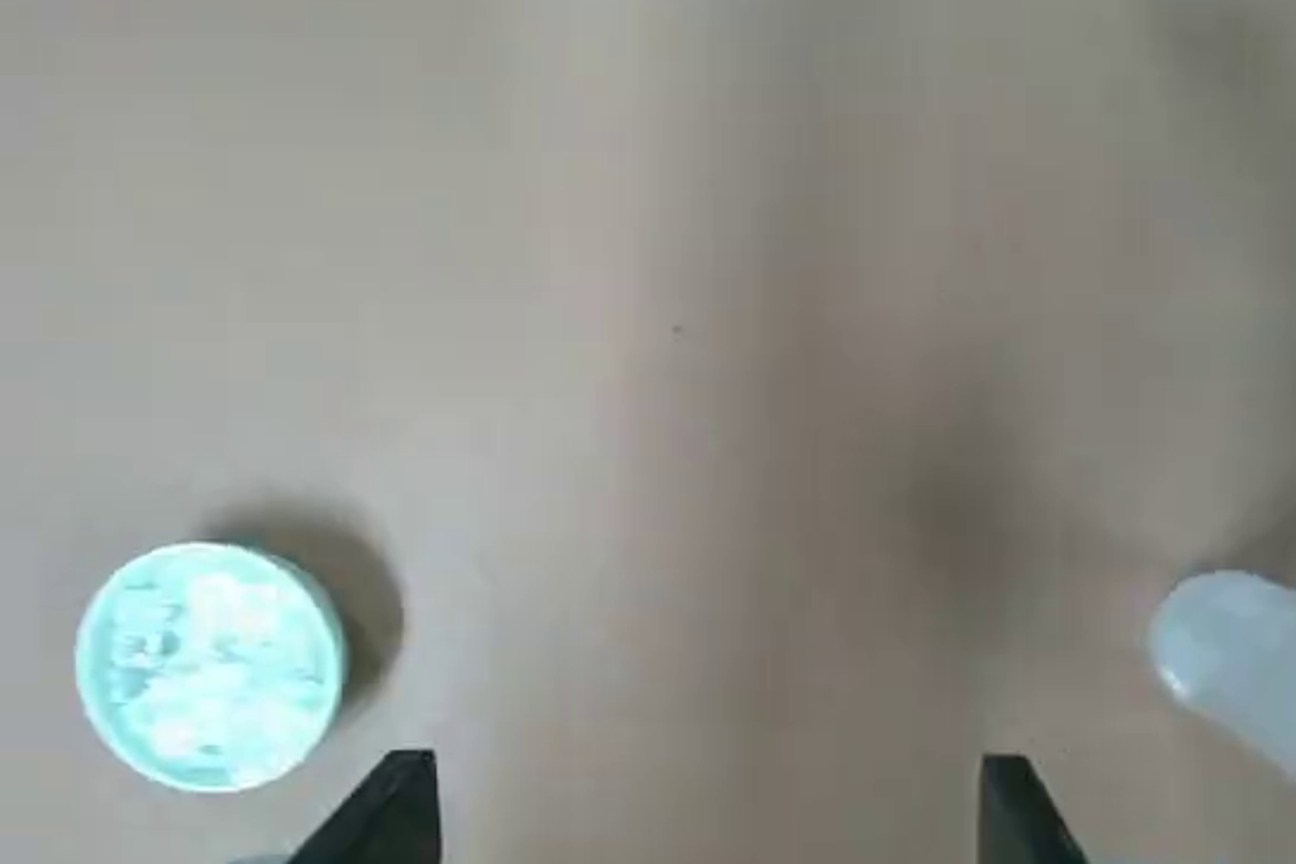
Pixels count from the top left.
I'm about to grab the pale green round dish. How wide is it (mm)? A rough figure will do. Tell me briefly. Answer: The pale green round dish: about 137 mm.
